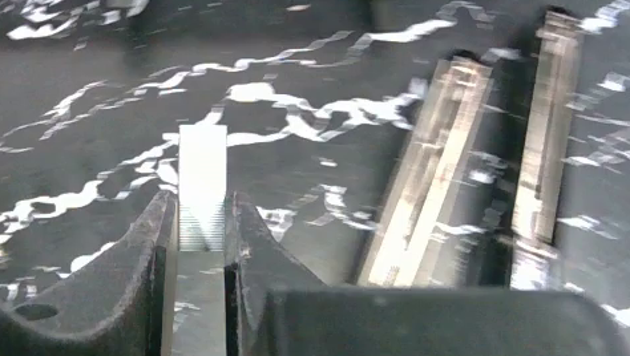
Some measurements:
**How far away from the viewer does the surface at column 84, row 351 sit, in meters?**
0.046

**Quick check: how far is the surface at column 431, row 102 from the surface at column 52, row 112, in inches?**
7.8

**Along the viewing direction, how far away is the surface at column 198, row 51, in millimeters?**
318

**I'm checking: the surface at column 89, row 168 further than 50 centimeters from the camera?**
nope

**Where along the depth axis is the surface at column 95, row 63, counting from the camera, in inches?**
12.0

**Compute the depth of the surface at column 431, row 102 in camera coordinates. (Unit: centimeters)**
30.4

